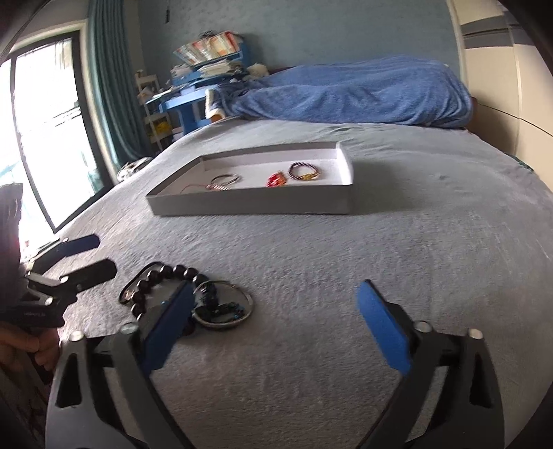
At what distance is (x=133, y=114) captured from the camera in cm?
157.6

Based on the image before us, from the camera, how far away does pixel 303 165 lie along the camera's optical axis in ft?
1.196

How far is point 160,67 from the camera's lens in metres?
1.564

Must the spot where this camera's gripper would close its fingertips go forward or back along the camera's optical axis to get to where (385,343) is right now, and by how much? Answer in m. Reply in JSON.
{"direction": "back", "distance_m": 0.062}

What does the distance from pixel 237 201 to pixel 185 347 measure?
0.567 feet

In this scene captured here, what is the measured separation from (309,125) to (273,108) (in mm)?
342

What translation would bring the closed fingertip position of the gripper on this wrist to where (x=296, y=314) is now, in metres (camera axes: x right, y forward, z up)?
(0.015, 0.013, -0.026)

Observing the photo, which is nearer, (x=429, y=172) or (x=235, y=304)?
(x=235, y=304)

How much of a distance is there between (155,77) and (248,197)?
8.080 feet

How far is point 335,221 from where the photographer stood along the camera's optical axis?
225mm

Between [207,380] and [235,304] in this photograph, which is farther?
[235,304]

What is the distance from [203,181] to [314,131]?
0.402 meters

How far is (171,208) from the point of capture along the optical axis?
0.279 meters

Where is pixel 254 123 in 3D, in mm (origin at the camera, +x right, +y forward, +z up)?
(-91, 948, 505)

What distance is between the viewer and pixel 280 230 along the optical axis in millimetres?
226

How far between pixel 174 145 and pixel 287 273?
2.458 ft

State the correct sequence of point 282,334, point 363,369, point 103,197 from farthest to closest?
1. point 103,197
2. point 282,334
3. point 363,369

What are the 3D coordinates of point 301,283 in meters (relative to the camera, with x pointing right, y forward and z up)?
(0.022, 0.165, -0.045)

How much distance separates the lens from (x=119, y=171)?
5.246 ft

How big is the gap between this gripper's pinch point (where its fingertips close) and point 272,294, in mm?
35

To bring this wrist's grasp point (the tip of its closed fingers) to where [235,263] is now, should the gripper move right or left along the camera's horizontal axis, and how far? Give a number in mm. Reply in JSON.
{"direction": "left", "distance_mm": 37}

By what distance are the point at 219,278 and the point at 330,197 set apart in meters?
0.140

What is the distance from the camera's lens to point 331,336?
0.401ft

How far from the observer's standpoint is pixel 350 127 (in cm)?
63.7

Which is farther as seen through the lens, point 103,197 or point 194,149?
point 194,149

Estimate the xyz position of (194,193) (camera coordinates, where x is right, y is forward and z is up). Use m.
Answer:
(-0.100, 0.254, 0.042)

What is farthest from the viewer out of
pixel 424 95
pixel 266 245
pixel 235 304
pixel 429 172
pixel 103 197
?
pixel 424 95
